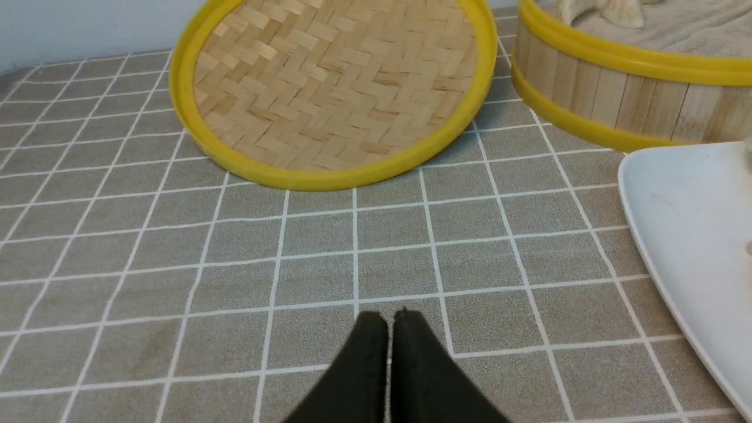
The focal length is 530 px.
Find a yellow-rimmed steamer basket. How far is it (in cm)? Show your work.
Position in the image: (635, 97)
Opposite edges: (614, 148), (640, 47)
Size in the image = sqrt((640 - 614)^2 + (148 - 47)^2) = 104 px
True size ≈ 7.2 cm
Distance from the camera = focal length * true size / size in the image = 530 * 7.2 / 104 = 36.7 cm
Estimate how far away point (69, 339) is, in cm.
29.6
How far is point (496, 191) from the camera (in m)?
0.358
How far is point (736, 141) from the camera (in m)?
0.340
